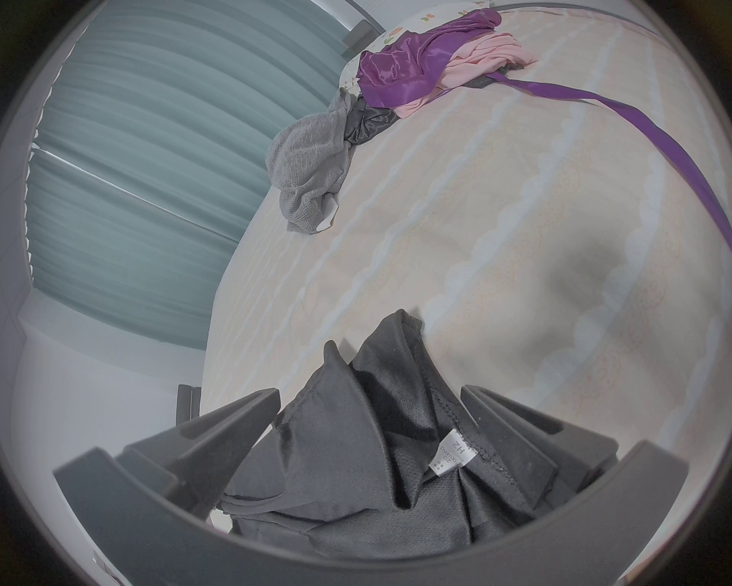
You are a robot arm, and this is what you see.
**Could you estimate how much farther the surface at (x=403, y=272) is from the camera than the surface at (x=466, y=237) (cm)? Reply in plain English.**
I'd say 2.8 centimeters.

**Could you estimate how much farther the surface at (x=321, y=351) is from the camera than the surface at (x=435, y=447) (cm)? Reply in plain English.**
I'd say 10.2 centimeters.

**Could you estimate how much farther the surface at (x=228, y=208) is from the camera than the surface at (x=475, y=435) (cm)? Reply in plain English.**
I'd say 107.6 centimeters.

